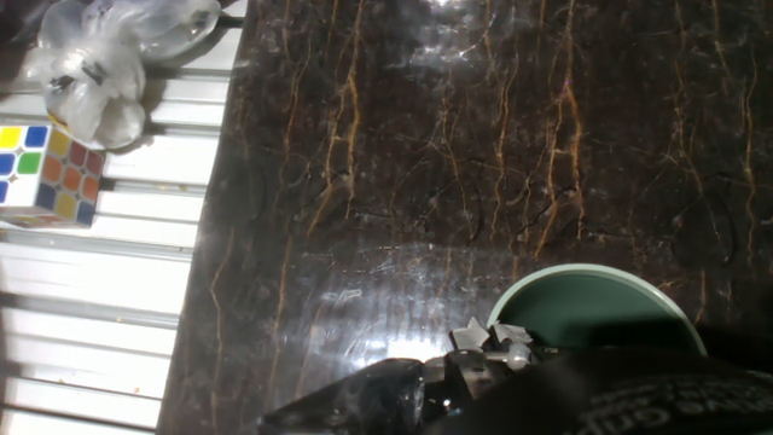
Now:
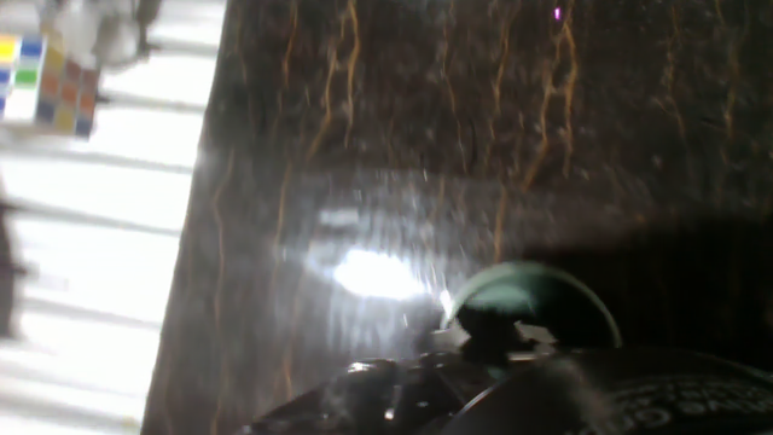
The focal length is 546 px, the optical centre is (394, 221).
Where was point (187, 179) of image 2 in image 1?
[187, 265]
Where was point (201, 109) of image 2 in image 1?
[204, 188]
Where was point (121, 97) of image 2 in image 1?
[126, 181]
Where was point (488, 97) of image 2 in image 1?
[491, 162]
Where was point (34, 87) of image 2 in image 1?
[35, 174]
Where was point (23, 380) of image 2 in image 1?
out of view
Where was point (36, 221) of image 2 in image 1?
[34, 316]
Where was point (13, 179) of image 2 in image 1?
[14, 270]
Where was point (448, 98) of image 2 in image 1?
[450, 165]
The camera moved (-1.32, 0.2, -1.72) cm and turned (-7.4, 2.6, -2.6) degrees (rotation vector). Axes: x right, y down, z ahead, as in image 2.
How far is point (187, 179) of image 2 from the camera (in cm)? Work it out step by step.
In image 1: (187, 265)
Lens distortion: small
Corrected for the turn = (187, 265) rotated by (7.4, -2.6, 2.6) degrees = (158, 184)
Parallax in x = 158 − 187 = -29 px
Pixels from centre = 158 − 394 = -236 px
Depth = (focal length × move right − pixels from centre × move ahead) ÷ parallax = (546 × (-1.32) − (-236) × (-1.72)) ÷ (-29) = (-720.72 − 405.92) ÷ (-29) = -1126.64 ÷ (-29) = 38.8 cm
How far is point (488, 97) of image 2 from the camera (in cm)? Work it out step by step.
In image 1: (491, 162)
Lens distortion: small
Corrected for the turn = (491, 162) rotated by (7.4, -2.6, 2.6) degrees = (472, 94)
Parallax in x = 472 − 488 = -16 px
Pixels from centre = 472 − 394 = 78 px
Depth = (focal length × move right − pixels from centre × move ahead) ÷ parallax = (546 × (-1.32) − 78 × (-1.72)) ÷ (-16) = (-720.72 − (-134.16)) ÷ (-16) = -586.56 ÷ (-16) = 36.7 cm
